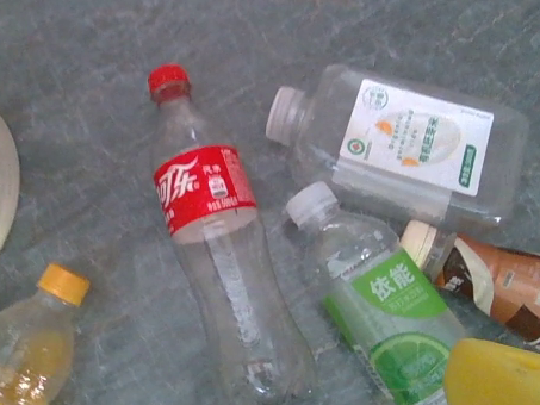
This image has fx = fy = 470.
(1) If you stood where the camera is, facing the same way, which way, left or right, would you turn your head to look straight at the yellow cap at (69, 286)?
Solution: left
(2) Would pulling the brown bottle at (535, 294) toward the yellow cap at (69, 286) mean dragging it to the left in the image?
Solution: yes
